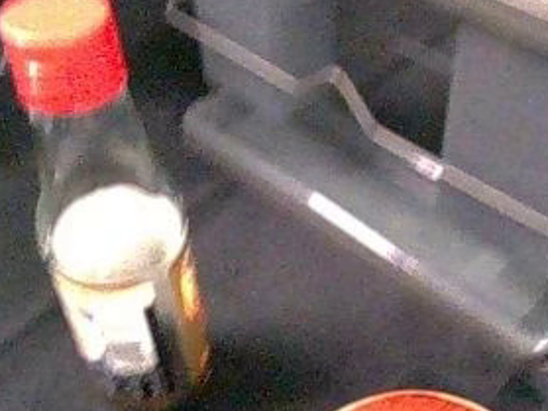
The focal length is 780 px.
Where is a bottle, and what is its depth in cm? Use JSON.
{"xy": [112, 236], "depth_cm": 24.1}
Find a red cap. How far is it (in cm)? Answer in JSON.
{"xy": [55, 28], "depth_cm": 19.9}
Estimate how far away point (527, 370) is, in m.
0.331
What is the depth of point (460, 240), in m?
0.368
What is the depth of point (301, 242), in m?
0.381
